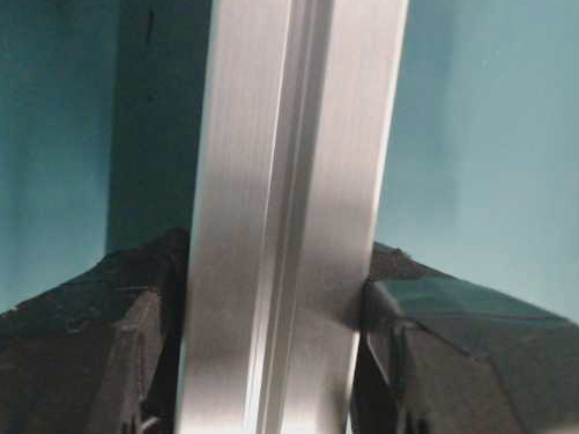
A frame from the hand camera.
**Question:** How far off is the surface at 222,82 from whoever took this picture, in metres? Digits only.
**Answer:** 0.111

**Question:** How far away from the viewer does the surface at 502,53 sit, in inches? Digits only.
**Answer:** 6.8

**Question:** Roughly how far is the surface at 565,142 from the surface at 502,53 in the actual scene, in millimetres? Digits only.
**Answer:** 27

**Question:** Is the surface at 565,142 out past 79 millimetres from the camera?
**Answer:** yes

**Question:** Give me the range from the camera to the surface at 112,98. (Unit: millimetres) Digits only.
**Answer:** 161

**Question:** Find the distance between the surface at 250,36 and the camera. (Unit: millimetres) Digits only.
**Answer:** 110

